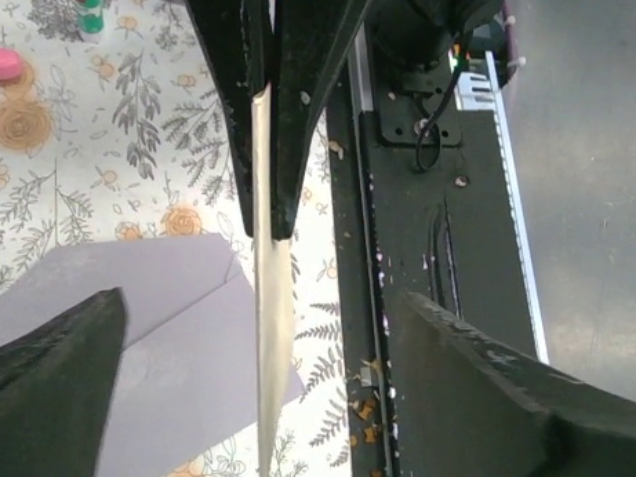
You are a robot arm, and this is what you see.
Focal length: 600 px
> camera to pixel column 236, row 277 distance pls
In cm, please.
around 42.4 cm
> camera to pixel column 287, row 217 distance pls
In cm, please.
around 14.9 cm
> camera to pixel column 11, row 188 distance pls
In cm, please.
around 40.0 cm
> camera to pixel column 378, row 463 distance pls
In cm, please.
around 42.5 cm
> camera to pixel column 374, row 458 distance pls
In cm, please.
around 42.7 cm
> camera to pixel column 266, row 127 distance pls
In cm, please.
around 13.1 cm
